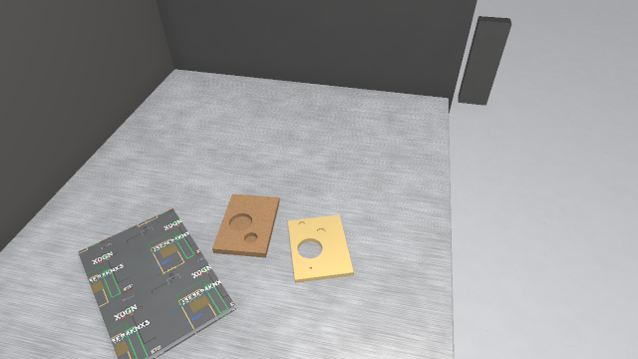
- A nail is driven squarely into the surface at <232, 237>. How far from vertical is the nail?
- 0°
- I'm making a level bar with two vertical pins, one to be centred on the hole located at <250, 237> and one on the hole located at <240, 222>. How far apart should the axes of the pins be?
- 4.1 cm
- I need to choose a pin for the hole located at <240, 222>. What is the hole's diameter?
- 4.0 cm
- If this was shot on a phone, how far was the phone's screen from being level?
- 47°
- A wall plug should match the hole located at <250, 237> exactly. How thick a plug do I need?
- 2.2 cm
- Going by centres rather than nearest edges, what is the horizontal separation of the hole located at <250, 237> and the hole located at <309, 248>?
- 10.1 cm
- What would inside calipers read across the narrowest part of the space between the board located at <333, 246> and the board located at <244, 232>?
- 2.4 cm
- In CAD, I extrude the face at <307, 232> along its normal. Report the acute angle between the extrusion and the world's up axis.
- 0°
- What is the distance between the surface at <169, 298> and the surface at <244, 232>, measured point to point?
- 15.6 cm
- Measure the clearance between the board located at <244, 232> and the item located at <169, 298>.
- 1.8 cm
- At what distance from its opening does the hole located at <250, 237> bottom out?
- 0.9 cm
